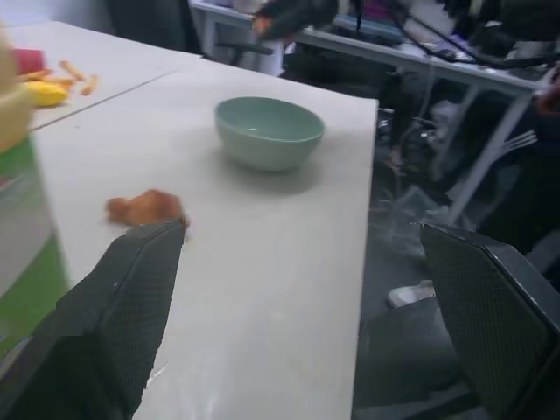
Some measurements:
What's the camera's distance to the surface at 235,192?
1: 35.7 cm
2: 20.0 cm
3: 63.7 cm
1: 35.7 cm
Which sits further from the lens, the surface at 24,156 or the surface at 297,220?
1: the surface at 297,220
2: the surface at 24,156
1: the surface at 297,220
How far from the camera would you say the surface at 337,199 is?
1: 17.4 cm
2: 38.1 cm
2: 38.1 cm
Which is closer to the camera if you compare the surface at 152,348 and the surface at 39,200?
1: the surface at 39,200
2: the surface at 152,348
2: the surface at 152,348
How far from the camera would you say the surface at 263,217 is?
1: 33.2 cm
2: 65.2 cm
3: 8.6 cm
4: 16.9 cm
1: 33.2 cm
